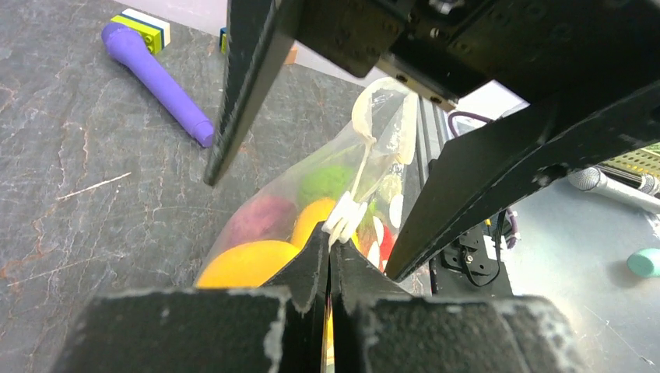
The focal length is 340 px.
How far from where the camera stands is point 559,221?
1.873 ft

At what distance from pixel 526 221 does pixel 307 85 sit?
43.2cm

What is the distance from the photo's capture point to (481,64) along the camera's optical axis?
0.379 feet

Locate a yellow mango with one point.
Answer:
(247, 266)

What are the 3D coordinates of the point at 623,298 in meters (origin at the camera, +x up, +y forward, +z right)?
(-0.165, 0.496, 0.428)

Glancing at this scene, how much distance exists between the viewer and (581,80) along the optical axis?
10.2 cm

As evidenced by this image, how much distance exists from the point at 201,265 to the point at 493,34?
1.043 ft

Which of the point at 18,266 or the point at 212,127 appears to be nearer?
the point at 18,266

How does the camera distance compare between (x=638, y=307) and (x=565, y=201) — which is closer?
(x=638, y=307)

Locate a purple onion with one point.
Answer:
[261,218]

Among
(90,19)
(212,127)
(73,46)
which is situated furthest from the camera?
(90,19)

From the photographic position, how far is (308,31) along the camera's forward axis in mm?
141

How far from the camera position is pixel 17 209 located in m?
0.310

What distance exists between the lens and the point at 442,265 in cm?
42.7

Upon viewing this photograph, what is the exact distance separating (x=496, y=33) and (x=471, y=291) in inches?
14.82

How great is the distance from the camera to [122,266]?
1.008ft

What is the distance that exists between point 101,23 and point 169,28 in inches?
4.09

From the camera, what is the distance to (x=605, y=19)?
3.33 inches

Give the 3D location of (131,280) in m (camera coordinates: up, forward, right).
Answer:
(-0.084, 0.303, -0.185)
